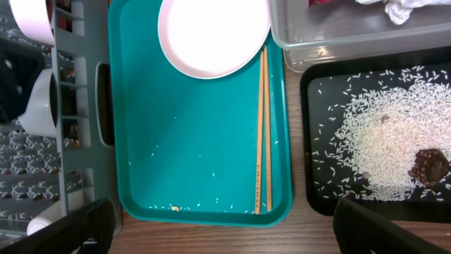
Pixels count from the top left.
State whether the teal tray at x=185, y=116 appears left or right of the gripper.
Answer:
left
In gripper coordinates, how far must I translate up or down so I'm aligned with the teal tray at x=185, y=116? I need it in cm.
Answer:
down: 7.2
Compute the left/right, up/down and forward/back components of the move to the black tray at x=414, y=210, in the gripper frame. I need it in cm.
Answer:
right: 22.8 / down: 13.4 / forward: 13.5
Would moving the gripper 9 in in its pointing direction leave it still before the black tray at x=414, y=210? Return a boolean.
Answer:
false
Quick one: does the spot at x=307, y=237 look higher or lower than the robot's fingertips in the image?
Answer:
lower
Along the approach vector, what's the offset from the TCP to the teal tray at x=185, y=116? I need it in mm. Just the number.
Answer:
279
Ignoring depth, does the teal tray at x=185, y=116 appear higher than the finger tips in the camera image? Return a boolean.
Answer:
true
